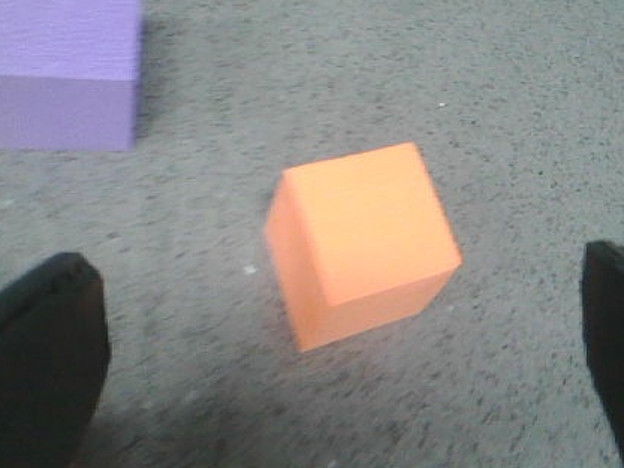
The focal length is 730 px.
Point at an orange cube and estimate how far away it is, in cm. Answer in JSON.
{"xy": [364, 248], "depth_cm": 28.7}
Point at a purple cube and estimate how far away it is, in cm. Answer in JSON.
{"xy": [59, 62], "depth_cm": 29.9}
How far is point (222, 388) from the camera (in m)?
0.30
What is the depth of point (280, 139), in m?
0.38
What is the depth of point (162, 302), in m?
0.32
